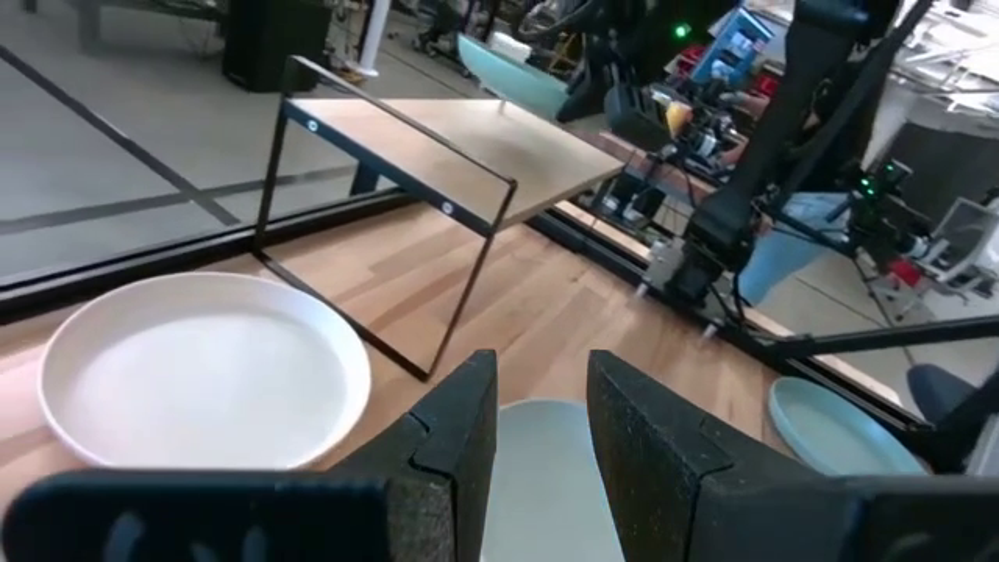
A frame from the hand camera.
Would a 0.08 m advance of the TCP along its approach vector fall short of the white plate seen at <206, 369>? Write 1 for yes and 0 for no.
1
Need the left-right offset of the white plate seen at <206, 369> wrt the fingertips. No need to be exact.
0.21 m left.
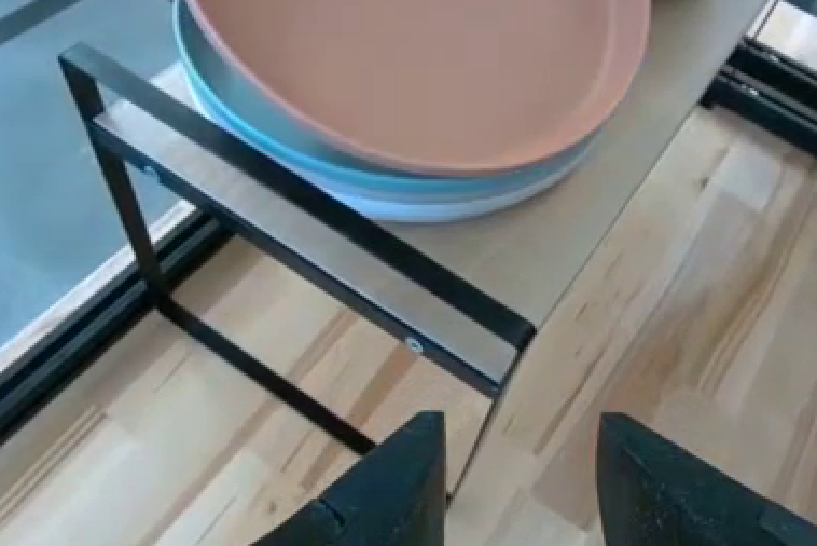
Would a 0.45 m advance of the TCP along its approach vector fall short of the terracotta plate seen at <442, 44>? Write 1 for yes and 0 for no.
0
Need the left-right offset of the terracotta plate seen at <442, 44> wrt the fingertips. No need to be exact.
0.02 m left.
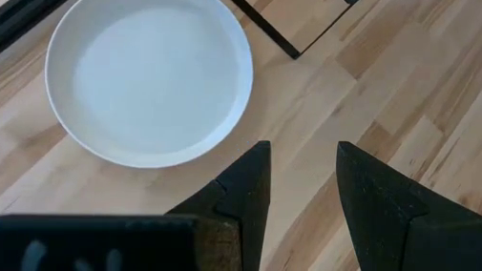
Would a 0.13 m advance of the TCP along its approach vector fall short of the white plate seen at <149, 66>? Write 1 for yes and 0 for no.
1
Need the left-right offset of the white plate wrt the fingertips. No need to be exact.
0.14 m left.
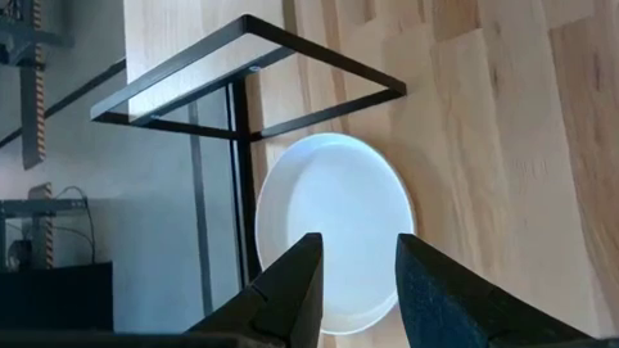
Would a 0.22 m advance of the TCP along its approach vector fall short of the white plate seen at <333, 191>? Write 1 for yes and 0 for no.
1
